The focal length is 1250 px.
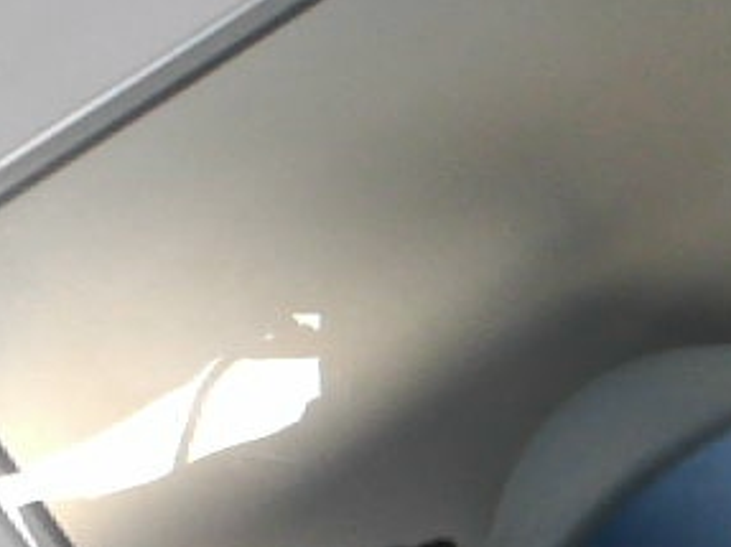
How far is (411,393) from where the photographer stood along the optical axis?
191 millimetres

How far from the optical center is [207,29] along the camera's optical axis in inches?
7.57

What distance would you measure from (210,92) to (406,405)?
0.180 ft

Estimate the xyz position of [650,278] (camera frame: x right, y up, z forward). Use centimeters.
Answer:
(4.4, -0.1, 19.2)

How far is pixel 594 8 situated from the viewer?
193 millimetres

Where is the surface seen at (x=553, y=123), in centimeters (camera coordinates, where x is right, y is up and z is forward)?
(2.9, 2.3, 19.1)

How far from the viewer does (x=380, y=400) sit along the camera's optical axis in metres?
0.190

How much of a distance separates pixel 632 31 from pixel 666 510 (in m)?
0.073

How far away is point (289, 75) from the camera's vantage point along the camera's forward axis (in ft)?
0.626

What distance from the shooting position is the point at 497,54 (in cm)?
19.1

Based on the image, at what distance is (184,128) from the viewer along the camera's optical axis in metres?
0.191

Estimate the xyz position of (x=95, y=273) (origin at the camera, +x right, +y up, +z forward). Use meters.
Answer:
(-0.040, 0.000, 0.192)

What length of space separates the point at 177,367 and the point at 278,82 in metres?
0.045

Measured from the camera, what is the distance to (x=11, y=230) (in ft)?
0.635

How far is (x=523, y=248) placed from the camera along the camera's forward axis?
19.1 cm

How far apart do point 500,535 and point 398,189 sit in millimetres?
58

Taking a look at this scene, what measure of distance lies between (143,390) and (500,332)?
0.179 ft

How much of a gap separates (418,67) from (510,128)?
0.054ft
